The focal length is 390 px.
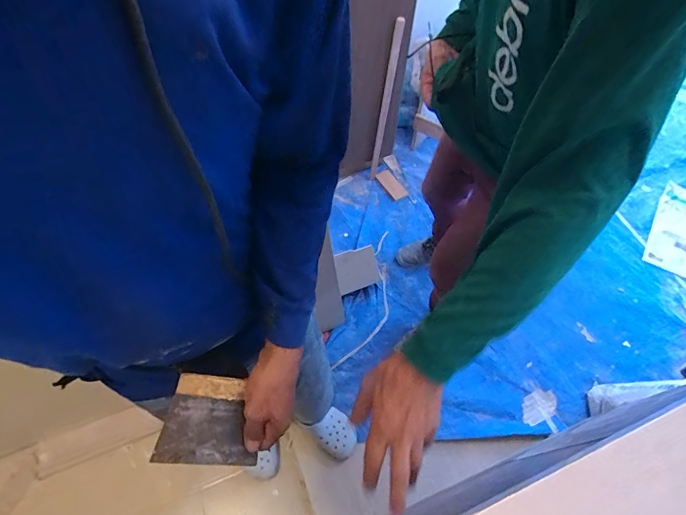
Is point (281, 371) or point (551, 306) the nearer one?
point (281, 371)

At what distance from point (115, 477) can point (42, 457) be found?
23.0cm

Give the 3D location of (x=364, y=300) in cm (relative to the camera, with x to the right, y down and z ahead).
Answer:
(8.6, 17.0, 152.8)

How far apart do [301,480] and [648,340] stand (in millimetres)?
1385

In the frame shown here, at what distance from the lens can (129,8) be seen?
0.162 m

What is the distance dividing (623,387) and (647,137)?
4.087 feet

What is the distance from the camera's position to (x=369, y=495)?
1.160m

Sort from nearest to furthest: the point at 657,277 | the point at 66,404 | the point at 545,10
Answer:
the point at 545,10 < the point at 66,404 < the point at 657,277

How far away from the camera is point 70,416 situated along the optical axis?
1.320m

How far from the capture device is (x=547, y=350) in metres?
1.441

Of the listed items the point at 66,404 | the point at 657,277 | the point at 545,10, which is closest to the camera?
the point at 545,10

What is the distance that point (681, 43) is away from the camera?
1.077 feet

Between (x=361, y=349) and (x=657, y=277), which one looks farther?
(x=657, y=277)

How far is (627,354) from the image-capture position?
144.7cm

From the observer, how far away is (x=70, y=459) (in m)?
1.258

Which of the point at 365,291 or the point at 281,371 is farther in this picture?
the point at 365,291

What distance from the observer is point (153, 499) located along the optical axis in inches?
48.58

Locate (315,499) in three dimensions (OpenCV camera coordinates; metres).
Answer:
(-0.084, 0.730, 1.170)

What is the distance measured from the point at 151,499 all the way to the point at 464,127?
1410 millimetres

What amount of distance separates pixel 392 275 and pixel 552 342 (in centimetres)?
65.1

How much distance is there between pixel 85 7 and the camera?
0.509 feet

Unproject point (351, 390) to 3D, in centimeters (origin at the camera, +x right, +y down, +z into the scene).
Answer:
(2.8, 45.2, 132.2)

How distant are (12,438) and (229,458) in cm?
121.8
